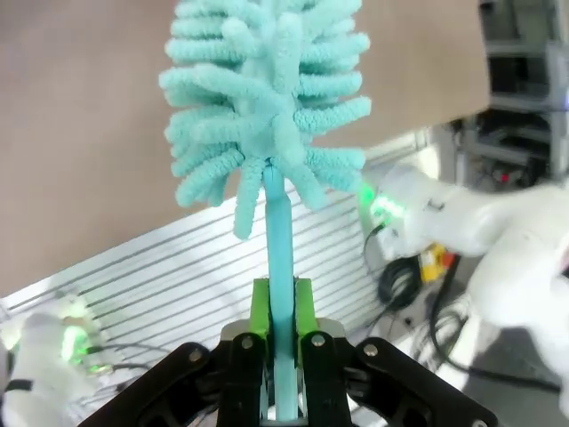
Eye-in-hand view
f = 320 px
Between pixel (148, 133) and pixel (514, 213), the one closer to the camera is pixel (148, 133).
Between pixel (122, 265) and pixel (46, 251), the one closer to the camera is pixel (46, 251).
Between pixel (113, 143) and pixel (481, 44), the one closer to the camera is pixel (113, 143).
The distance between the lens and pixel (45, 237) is 33.5 cm.
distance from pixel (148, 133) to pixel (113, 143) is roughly 4.5 cm
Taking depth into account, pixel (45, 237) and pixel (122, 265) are 20.3 cm apart.
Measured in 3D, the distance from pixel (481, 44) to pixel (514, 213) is 34.3 cm.
